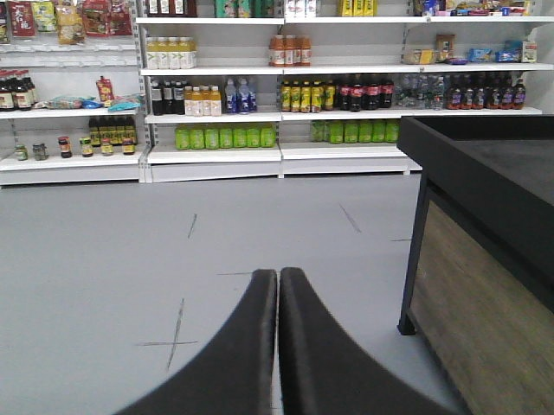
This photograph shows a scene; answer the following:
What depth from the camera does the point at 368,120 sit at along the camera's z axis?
302.8cm

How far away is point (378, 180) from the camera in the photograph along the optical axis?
2860 millimetres

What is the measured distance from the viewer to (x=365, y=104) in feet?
9.60

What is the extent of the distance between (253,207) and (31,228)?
1156 millimetres

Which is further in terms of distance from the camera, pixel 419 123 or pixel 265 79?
pixel 265 79

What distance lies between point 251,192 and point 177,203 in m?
0.46

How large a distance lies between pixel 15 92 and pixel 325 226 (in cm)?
205.0

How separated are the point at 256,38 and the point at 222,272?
1755 mm

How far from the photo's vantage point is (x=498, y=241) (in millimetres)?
927

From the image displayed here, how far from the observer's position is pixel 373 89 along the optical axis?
287.6 centimetres

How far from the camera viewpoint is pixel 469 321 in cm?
104.5

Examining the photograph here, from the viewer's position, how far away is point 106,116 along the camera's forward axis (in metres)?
2.94

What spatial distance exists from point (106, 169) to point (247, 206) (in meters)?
0.99

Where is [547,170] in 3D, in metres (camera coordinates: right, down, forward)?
(0.652, -0.058, 1.032)

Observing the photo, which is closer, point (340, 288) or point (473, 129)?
point (473, 129)

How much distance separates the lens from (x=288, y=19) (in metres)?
2.63

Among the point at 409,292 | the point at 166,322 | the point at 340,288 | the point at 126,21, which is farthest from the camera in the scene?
the point at 126,21

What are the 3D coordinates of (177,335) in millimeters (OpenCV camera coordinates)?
(-334, 484, 1470)

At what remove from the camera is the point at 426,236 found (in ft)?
4.20

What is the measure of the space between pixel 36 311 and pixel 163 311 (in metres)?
0.47

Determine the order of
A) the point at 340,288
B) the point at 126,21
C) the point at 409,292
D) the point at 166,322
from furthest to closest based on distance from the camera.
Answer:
the point at 126,21, the point at 340,288, the point at 166,322, the point at 409,292

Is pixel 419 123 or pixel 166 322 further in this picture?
pixel 166 322

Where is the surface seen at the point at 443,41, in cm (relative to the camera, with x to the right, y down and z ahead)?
(115.5, -105.5, 294.8)
